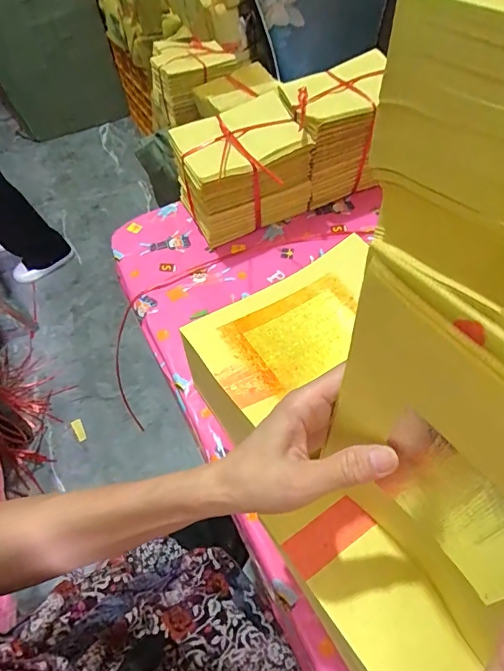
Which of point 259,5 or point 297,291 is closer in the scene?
point 297,291

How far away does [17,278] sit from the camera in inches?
64.06

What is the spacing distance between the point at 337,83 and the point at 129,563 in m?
0.696

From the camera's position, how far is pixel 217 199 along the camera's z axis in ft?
1.906

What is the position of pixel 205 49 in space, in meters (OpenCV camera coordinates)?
(-0.097, -0.602, 0.939)

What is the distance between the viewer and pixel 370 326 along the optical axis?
212mm

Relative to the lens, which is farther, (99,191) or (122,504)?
(99,191)

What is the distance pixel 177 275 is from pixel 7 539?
398 mm

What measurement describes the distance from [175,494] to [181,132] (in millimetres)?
491

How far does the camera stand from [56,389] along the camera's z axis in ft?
4.624

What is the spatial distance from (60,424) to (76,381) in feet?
0.475

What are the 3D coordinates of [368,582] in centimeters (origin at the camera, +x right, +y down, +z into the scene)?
(8.1, 17.1, 31.1)

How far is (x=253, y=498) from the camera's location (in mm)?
267

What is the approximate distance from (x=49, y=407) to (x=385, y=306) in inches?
54.31

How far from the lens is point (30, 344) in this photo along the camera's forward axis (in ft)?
4.943

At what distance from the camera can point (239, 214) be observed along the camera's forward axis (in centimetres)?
62.2

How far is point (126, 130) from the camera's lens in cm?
206.4

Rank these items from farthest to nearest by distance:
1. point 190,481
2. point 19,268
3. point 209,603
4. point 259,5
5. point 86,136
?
point 86,136
point 19,268
point 259,5
point 209,603
point 190,481

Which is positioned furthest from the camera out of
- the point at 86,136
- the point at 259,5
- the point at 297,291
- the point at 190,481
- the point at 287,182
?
the point at 86,136

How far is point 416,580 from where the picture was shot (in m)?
0.311

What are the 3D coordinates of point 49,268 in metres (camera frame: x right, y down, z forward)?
(-0.748, -0.249, 1.652)

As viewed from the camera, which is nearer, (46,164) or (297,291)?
(297,291)

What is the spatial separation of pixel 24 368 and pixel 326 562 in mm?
1375
